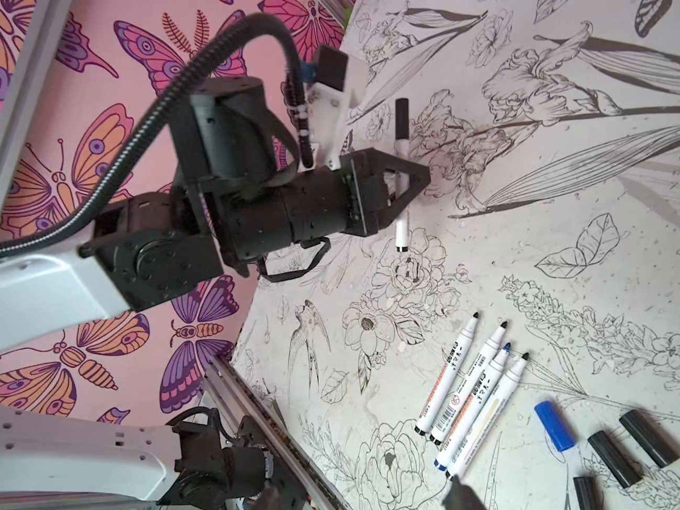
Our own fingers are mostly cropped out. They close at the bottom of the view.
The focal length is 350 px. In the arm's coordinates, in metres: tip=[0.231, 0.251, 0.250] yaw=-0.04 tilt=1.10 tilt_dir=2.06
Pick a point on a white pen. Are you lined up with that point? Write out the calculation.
White pen: pixel (458, 352)
Going straight down, the gripper lands at: (592, 481)
Gap right in the image ≈ -0.087 m
Gap up in the image ≈ 0.104 m
Image right, in the arm's axes = (cos(yaw), sin(yaw)) = (cos(-0.04), sin(-0.04)) = (0.999, -0.040)
Image up, in the arm's axes = (-sin(yaw), cos(yaw)) = (0.040, 0.999)
Move = gap right × image right + gap up × image up = -0.087 × (0.999, -0.040) + 0.104 × (0.040, 0.999) = (-0.083, 0.107) m
New position = tip + move = (0.231, 0.251) + (-0.083, 0.107) = (0.148, 0.358) m
Length of the move = √((-0.083)² + 0.107²) = 0.135 m
Lined up (within 0.02 m)? 0.135 ≥ 0.02, so no
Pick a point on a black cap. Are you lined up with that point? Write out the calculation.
Black cap: pixel (636, 424)
Going straight down, the gripper lands at: (592, 481)
Gap right in the image ≈ 0.035 m
Gap up in the image ≈ 0.032 m
Image right, in the arm's axes = (cos(yaw), sin(yaw)) = (cos(-0.04), sin(-0.04)) = (0.999, -0.040)
Image up, in the arm's axes = (-sin(yaw), cos(yaw)) = (0.040, 0.999)
Move = gap right × image right + gap up × image up = 0.035 × (0.999, -0.040) + 0.032 × (0.040, 0.999) = (0.036, 0.031) m
New position = tip + move = (0.231, 0.251) + (0.036, 0.031) = (0.267, 0.282) m
Length of the move = √(0.036² + 0.031²) = 0.048 m
Lined up (within 0.02 m)? 0.048 ≥ 0.02, so no
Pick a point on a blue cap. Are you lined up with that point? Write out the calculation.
Blue cap: pixel (563, 439)
Going straight down, the gripper lands at: (592, 481)
Gap right in the image ≈ -0.012 m
Gap up in the image ≈ 0.027 m
Image right, in the arm's axes = (cos(yaw), sin(yaw)) = (cos(-0.04), sin(-0.04)) = (0.999, -0.040)
Image up, in the arm's axes = (-sin(yaw), cos(yaw)) = (0.040, 0.999)
Move = gap right × image right + gap up × image up = -0.012 × (0.999, -0.040) + 0.027 × (0.040, 0.999) = (-0.011, 0.027) m
New position = tip + move = (0.231, 0.251) + (-0.011, 0.027) = (0.220, 0.278) m
Length of the move = √((-0.011)² + 0.027²) = 0.029 m
Lined up (within 0.02 m)? 0.029 ≥ 0.02, so no
